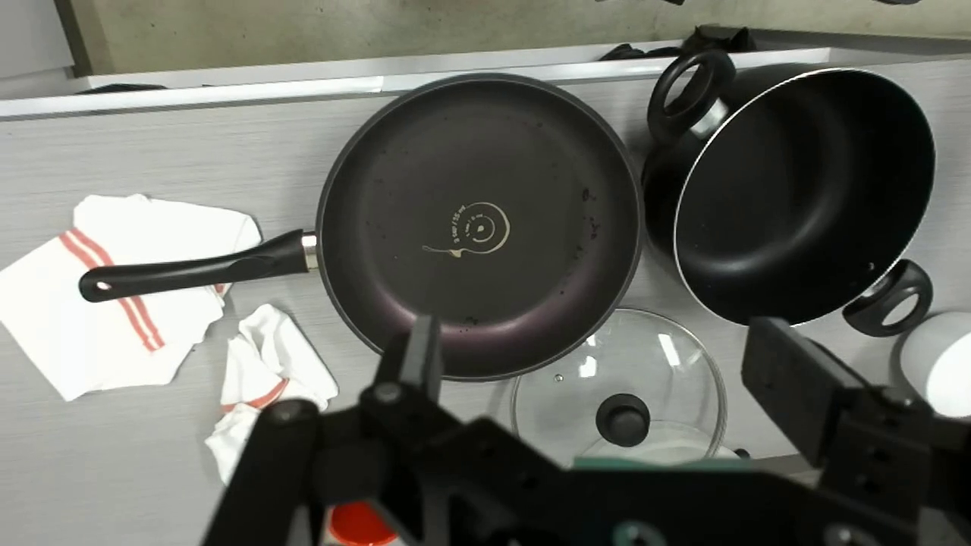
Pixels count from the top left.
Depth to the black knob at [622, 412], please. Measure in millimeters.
Roughly 614 mm.
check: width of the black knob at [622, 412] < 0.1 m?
Yes.
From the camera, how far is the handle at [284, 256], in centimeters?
It's about 51.3 cm away.
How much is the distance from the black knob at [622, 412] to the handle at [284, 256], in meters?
Best guess: 0.389 m.
